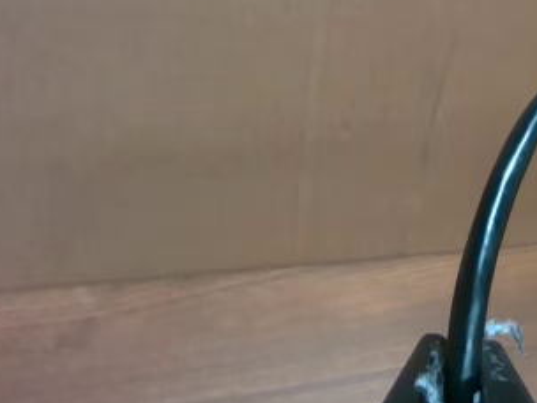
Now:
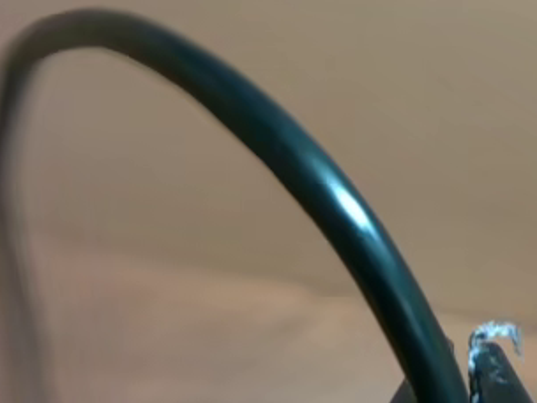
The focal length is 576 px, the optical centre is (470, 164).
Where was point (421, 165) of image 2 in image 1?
[157, 125]
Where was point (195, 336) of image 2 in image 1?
out of view
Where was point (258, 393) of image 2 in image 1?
out of view
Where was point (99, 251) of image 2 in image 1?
out of view
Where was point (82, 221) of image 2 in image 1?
out of view
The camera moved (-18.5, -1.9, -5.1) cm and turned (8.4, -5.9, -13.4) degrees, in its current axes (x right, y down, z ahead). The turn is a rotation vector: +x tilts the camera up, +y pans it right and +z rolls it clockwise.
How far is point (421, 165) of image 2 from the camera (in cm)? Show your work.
Match in image 1: (157, 125)
Lens distortion: small
Without the rotation = (157, 125) rotated by (-8.4, 5.9, 13.4) degrees = (238, 148)
Disparity in x = 238 - 421 = -183 px
Pixels from centre = 238 - 470 = -232 px
Depth = (focal length * move right - pixels from centre * move ahead) / disparity = (576 * (-18.5) - (-232) * (-5.1)) / (-183) = (-10656 - 1183.2) / (-183) = -11839.2 / (-183) = 64.7 cm
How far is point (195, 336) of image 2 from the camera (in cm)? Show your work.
Match in image 1: out of view, so can't triangulate
Estimated depth ≈ 64.5 cm
